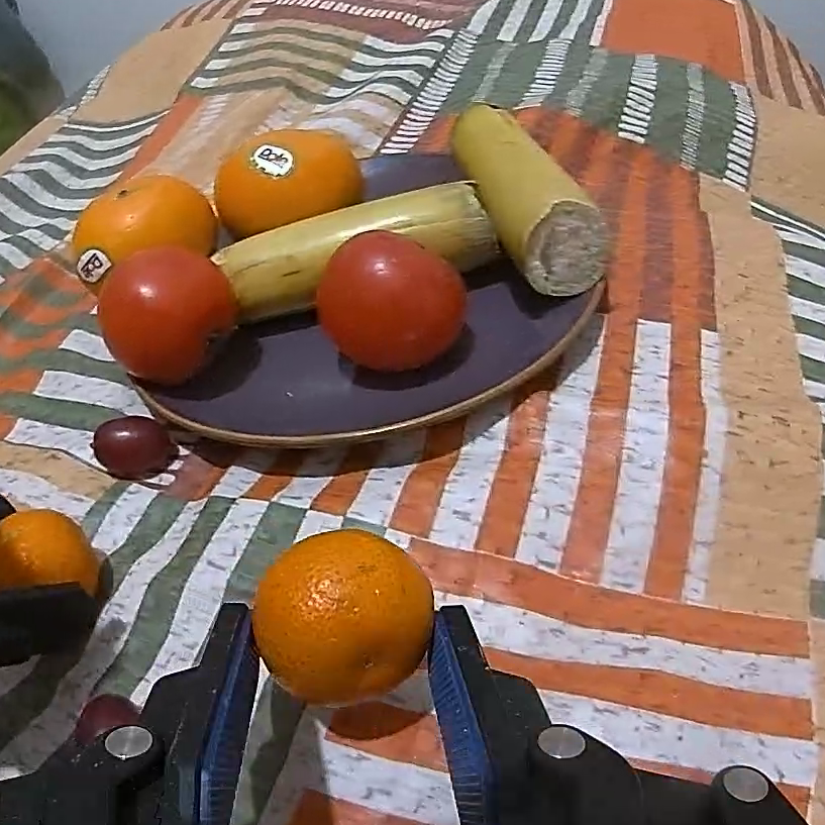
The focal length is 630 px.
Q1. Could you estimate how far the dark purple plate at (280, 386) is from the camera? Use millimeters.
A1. 222

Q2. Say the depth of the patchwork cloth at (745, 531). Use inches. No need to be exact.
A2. 6

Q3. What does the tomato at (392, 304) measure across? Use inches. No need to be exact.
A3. 2

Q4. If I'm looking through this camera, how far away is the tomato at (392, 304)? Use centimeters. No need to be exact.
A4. 18

